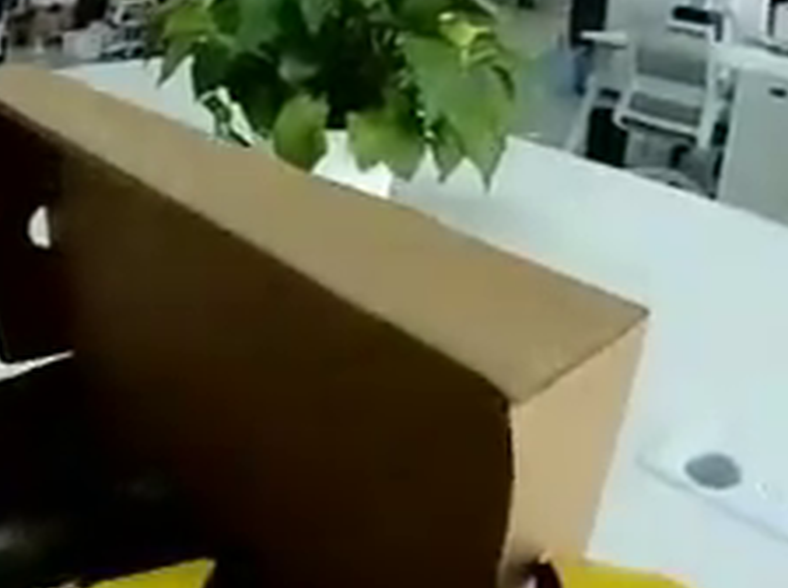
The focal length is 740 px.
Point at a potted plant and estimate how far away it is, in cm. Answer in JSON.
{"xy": [369, 64], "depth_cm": 63.5}
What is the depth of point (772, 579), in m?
0.347
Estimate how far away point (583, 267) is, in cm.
74.4
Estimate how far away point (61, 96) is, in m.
0.252
